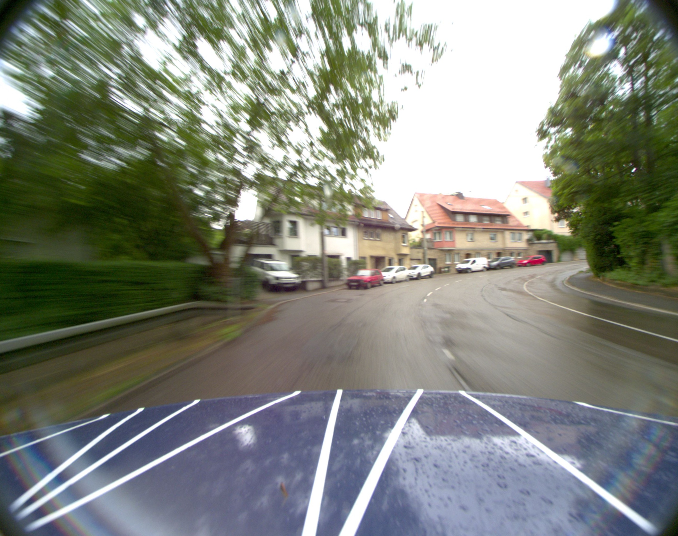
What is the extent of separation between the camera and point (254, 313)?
8418 millimetres

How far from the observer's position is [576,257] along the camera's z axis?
36939 millimetres

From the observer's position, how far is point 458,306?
9.48 m

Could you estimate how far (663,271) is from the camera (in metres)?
9.46

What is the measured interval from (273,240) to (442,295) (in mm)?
13902

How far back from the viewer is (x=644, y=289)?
926cm

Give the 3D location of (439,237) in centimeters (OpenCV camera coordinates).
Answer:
(1399, -463, 3359)

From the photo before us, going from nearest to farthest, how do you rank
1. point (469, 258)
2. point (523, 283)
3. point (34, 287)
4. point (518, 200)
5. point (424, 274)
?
point (34, 287) → point (523, 283) → point (424, 274) → point (469, 258) → point (518, 200)

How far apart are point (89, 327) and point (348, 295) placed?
10.8 m

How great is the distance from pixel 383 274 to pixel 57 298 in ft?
56.4

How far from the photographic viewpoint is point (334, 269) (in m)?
18.8

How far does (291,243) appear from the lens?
794 inches

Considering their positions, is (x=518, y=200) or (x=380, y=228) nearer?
(x=380, y=228)

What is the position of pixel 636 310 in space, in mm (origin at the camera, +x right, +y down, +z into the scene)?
(9350, 1252, 7519)

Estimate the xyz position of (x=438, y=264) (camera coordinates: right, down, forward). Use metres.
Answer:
(13.64, -0.82, 33.16)

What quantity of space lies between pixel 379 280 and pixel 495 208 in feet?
105

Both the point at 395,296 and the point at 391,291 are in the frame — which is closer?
the point at 395,296

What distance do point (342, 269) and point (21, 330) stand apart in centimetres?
2013

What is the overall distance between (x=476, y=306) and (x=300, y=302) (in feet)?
25.6

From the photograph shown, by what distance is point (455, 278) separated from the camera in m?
24.2

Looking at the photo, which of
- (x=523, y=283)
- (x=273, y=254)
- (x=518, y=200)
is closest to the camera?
(x=523, y=283)

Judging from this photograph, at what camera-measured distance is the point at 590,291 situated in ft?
35.1

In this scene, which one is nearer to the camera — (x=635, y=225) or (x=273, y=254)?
(x=635, y=225)
